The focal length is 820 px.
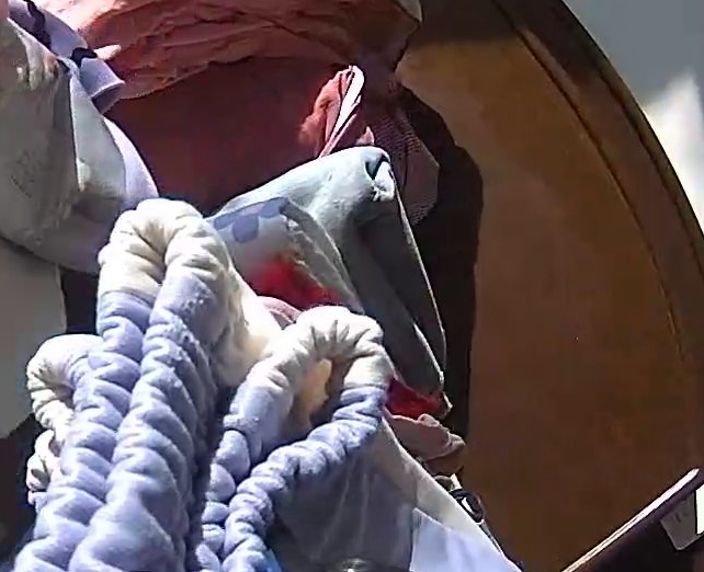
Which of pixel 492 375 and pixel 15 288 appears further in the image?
pixel 492 375

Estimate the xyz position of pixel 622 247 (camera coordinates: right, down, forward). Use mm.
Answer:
(331, -49, 958)

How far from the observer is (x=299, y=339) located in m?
0.158

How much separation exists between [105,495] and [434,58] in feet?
3.090

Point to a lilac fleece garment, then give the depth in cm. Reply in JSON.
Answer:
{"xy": [158, 466], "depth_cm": 12.5}

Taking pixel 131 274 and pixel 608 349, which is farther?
pixel 608 349

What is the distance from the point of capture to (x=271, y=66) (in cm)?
65.1

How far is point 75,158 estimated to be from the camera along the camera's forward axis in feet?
1.070

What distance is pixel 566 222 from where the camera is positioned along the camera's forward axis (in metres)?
0.960

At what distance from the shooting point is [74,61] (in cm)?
37.9

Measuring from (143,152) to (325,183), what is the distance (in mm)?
136

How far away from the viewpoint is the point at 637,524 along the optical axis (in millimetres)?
893

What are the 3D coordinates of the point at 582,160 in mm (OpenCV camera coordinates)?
(288, -153, 976)

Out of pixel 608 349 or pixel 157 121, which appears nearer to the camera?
pixel 157 121

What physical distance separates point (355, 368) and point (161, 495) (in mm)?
55

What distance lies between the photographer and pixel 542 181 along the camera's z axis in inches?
38.12

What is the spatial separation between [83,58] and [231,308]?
282 millimetres

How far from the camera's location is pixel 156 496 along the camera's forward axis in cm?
12.1
